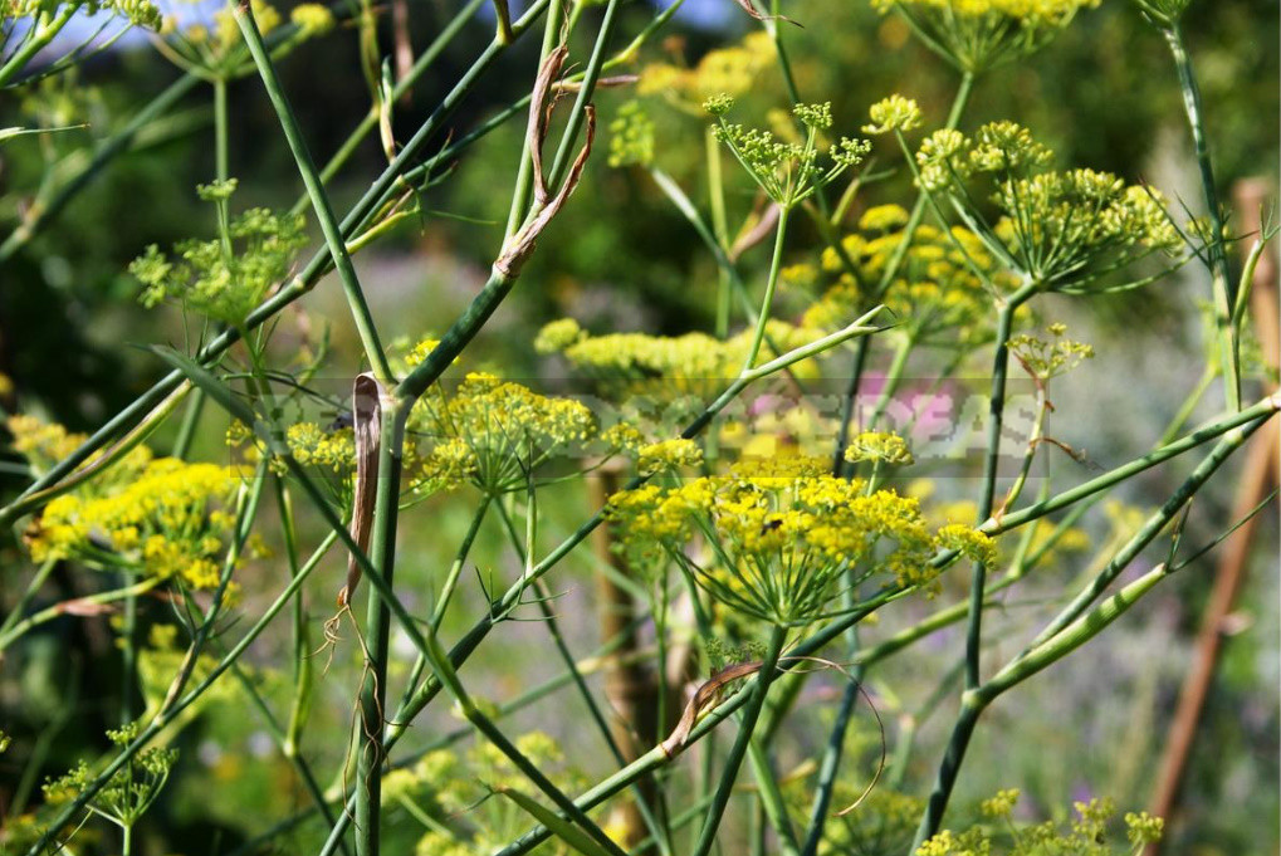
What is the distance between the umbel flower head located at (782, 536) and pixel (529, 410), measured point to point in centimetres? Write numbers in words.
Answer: eight centimetres
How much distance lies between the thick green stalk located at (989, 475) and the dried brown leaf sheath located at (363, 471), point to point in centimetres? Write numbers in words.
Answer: sixteen centimetres
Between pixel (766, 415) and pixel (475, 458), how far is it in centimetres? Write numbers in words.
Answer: eighteen centimetres
